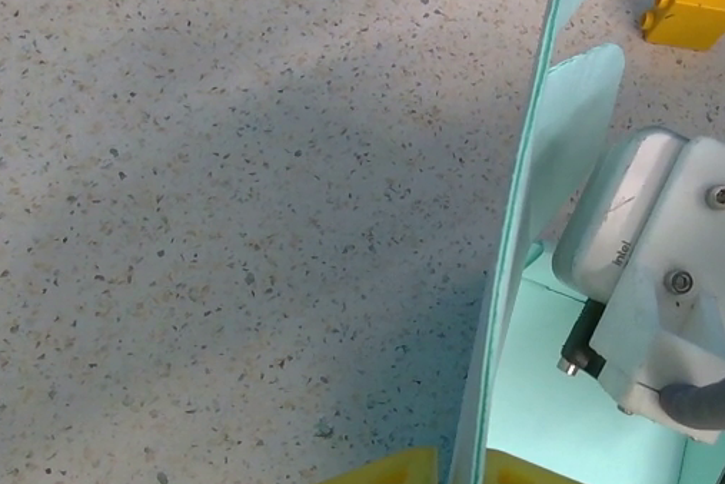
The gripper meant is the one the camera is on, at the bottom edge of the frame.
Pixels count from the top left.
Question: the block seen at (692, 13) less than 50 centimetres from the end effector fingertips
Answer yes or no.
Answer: yes

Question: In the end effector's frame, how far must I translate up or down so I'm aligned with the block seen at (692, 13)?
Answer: up by 6.2 centimetres

